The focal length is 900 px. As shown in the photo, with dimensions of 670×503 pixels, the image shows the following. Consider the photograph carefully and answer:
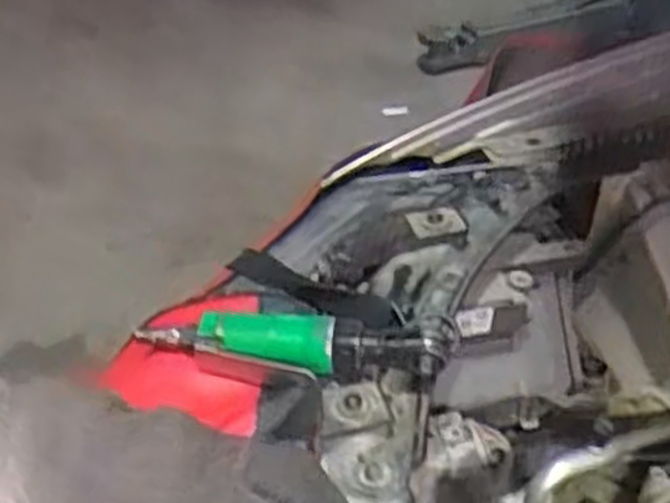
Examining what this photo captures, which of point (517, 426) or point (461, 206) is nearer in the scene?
point (461, 206)

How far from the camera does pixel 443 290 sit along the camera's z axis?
2.057ft

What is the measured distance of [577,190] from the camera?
0.710 metres

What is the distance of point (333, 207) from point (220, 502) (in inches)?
17.07

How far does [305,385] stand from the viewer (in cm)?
55.0

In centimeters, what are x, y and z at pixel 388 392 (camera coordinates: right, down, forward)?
(3.3, 8.7, 55.4)

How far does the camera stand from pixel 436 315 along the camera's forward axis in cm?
59.0

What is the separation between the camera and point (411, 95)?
2.876m

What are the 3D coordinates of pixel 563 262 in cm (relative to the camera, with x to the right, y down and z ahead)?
(17.8, 0.9, 70.2)

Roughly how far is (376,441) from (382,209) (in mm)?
221

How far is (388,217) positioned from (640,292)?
0.289 metres

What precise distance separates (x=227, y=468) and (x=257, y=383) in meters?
0.248

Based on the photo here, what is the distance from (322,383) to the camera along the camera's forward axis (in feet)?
1.815

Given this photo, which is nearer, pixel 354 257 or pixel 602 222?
pixel 354 257

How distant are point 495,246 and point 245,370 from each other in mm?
207

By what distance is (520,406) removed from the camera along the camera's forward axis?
73.6cm

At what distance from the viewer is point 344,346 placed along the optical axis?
54.5 cm

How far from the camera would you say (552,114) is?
77.8 cm

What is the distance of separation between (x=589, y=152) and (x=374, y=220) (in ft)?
0.574

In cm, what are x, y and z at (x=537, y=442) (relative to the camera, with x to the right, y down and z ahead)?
(17.3, 16.3, 76.3)

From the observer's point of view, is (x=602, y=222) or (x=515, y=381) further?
(x=602, y=222)
